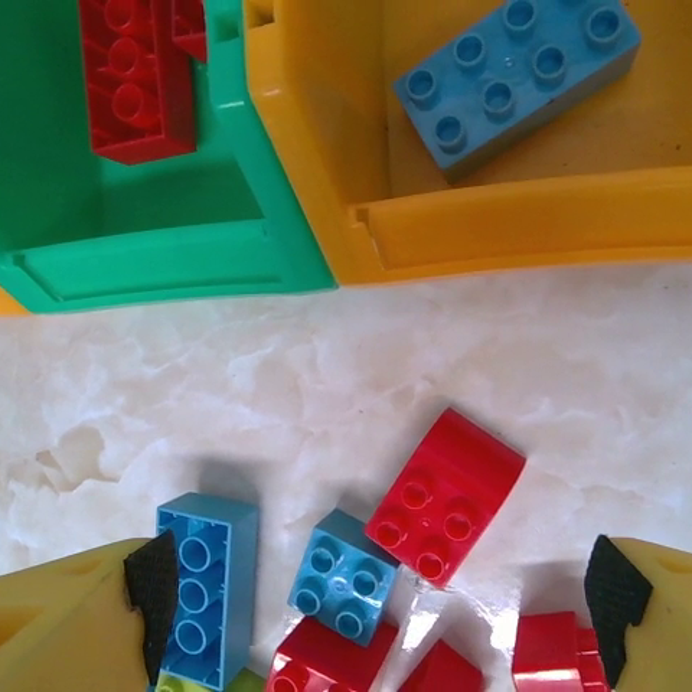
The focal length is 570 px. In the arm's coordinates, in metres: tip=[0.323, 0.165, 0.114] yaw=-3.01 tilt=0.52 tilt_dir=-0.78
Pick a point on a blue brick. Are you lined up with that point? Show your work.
Blue brick: at (538, 56)
Where the gripper would land: (474, 450)
Offset right in the image ≈ 0.020 m
Offset up in the image ≈ 0.114 m
Image right, in the arm's axes = (cos(yaw), sin(yaw)) = (cos(-3.01), sin(-3.01)) = (-0.991, -0.131)
Image up, in the arm's axes = (-sin(yaw), cos(yaw)) = (0.131, -0.991)
Move = offset right * image right + offset up * image up = 0.020 * (-0.991, -0.131) + 0.114 * (0.131, -0.991) = (-0.005, -0.116) m
Goal = tip + move = (0.323, 0.165) + (-0.005, -0.116) = (0.318, 0.049) m
Length of the move = sqrt((-0.005)^2 + (-0.116)^2) = 0.116 m
Lined up (within 0.02 m)? 0.116 >= 0.02, so no
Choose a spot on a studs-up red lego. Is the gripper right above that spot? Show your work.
Studs-up red lego: at (451, 489)
Where the gripper would land: (474, 450)
Offset right in the image ≈ -0.006 m
Offset up in the image ≈ -0.011 m
Image right, in the arm's axes = (cos(yaw), sin(yaw)) = (cos(-3.01), sin(-3.01)) = (-0.991, -0.131)
Image up, in the arm's axes = (-sin(yaw), cos(yaw)) = (0.131, -0.991)
Move = offset right * image right + offset up * image up = -0.006 * (-0.991, -0.131) + (-0.011) * (0.131, -0.991) = (0.005, 0.012) m
Goal = tip + move = (0.323, 0.165) + (0.005, 0.012) = (0.328, 0.177) m
Length of the move = sqrt(0.005^2 + 0.012^2) = 0.013 m
Lined up (within 0.02 m)? 0.013 < 0.02, so yes
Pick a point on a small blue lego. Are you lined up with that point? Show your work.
Small blue lego: at (345, 577)
Where the gripper would land: (474, 450)
Offset right in the image ≈ -0.041 m
Offset up in the image ≈ -0.045 m
Image right, in the arm's axes = (cos(yaw), sin(yaw)) = (cos(-3.01), sin(-3.01)) = (-0.991, -0.131)
Image up, in the arm's axes = (-sin(yaw), cos(yaw)) = (0.131, -0.991)
Move = offset right * image right + offset up * image up = -0.041 * (-0.991, -0.131) + (-0.045) * (0.131, -0.991) = (0.035, 0.050) m
Goal = tip + move = (0.323, 0.165) + (0.035, 0.050) = (0.358, 0.215) m
Length of the move = sqrt(0.035^2 + 0.050^2) = 0.061 m
Lined up (within 0.02 m)? 0.061 >= 0.02, so no
